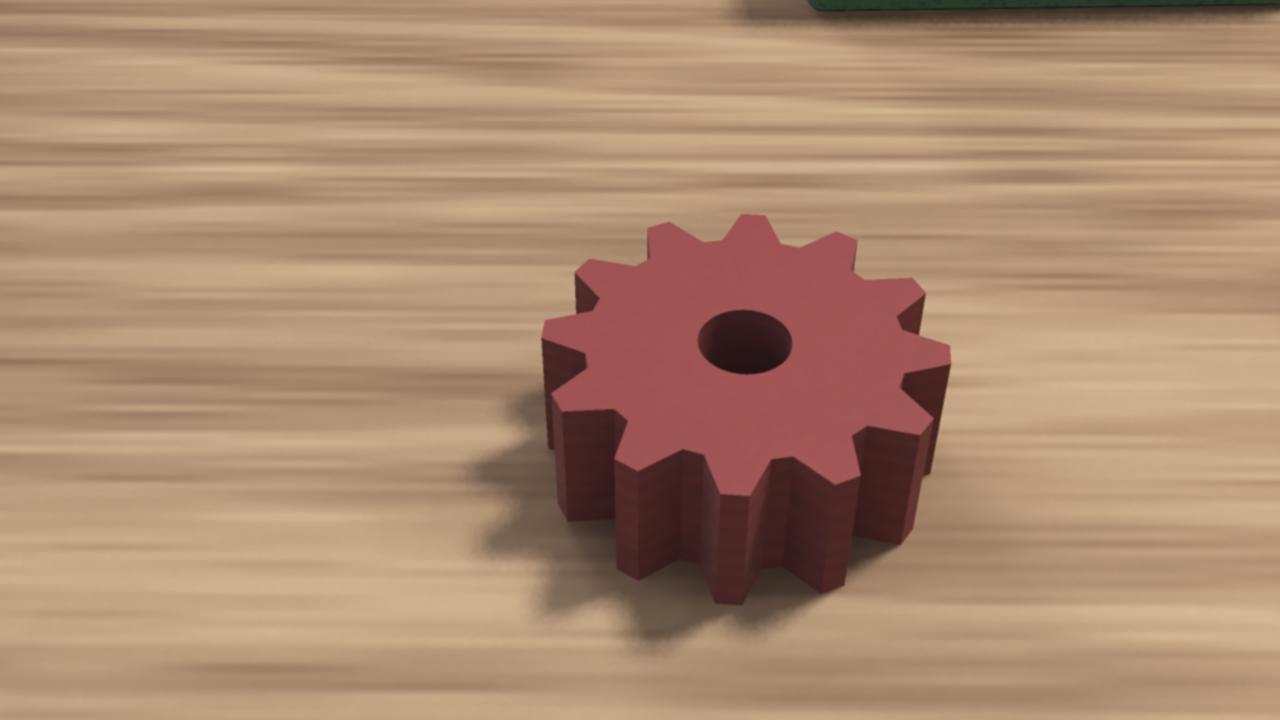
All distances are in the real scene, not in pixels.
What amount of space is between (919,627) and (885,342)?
0.123 feet

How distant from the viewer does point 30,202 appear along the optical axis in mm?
265

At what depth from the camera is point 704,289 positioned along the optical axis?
215 millimetres

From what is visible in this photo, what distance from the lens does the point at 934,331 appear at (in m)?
0.241

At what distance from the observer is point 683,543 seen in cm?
20.6

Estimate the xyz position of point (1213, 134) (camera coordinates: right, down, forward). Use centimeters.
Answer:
(10.2, -4.0, 27.8)

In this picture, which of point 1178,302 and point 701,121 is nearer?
point 1178,302

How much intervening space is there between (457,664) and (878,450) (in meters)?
0.060

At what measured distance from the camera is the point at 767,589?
205mm

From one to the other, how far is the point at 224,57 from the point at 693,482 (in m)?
0.150

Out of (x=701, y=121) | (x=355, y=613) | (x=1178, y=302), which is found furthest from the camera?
(x=701, y=121)

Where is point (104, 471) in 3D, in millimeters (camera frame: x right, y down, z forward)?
(-76, 16, 220)

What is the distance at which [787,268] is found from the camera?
0.717 ft

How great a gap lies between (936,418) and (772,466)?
1.19 inches

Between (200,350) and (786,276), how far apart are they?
9.0 centimetres

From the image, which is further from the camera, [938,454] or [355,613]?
[938,454]

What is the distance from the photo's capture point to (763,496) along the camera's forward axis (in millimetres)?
195

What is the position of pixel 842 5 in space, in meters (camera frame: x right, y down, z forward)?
(0.040, -0.069, 0.306)

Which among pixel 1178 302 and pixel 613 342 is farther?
pixel 1178 302

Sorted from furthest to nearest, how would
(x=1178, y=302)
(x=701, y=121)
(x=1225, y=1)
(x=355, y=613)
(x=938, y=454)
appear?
(x=1225, y=1) → (x=701, y=121) → (x=1178, y=302) → (x=938, y=454) → (x=355, y=613)

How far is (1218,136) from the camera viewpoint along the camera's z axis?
27.8 cm

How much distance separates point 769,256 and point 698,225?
0.041 metres

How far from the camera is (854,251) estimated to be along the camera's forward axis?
221mm
